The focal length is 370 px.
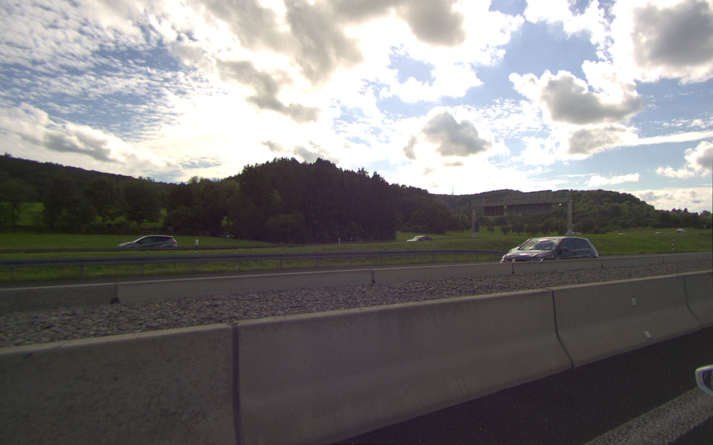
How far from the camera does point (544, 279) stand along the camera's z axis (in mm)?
6150

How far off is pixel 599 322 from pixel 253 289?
449 cm

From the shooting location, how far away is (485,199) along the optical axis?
7682cm

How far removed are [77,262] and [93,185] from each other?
69.9 meters

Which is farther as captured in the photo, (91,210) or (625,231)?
(91,210)

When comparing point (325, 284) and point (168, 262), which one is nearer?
point (325, 284)

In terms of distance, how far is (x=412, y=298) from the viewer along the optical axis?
14.6 ft

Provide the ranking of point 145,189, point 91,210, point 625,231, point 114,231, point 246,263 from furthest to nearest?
1. point 145,189
2. point 114,231
3. point 91,210
4. point 625,231
5. point 246,263

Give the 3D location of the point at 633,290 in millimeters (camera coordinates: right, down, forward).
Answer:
(3844, 883, 5119)

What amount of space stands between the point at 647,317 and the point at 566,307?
2.01 m

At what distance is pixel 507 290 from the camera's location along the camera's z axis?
5.12 meters

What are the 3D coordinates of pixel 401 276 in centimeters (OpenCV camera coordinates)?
(73, 84, 628)

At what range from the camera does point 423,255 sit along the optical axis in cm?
2688

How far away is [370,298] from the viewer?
14.3 feet

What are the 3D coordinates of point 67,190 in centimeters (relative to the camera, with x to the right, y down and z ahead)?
(-5089, -578, 6365)

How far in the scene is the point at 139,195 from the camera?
78068mm

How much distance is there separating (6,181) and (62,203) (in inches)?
296

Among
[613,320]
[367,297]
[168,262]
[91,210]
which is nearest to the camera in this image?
[367,297]

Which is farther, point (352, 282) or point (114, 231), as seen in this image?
point (114, 231)

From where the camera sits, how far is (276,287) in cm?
514

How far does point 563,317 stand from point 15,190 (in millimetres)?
77987

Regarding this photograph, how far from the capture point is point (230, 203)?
79.7 meters

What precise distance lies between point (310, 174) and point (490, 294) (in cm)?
7346
